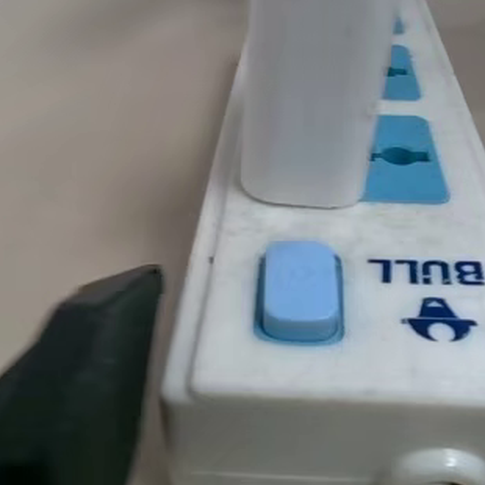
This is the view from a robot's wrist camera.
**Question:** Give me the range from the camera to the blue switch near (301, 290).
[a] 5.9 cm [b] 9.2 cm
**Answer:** b

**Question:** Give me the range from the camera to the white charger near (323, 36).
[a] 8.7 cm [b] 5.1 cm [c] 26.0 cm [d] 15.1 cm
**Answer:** a

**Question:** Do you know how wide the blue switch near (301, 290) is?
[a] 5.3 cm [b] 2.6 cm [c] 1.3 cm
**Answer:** c

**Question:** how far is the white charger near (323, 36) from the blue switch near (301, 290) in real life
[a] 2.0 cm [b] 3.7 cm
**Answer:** b

